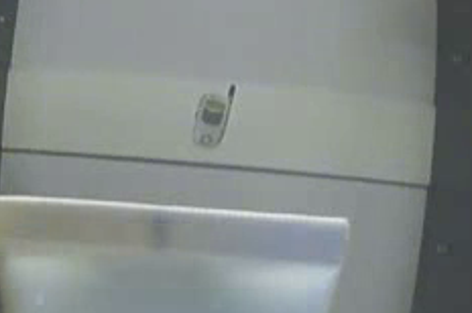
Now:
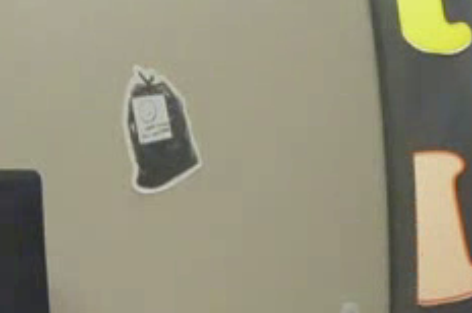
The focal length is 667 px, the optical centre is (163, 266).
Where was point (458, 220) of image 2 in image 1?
out of view
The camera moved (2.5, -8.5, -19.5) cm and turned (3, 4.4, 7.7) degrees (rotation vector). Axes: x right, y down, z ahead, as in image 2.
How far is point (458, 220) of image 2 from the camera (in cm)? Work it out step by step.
In image 1: out of view, so can't triangulate
Estimated depth ≈ 111.6 cm
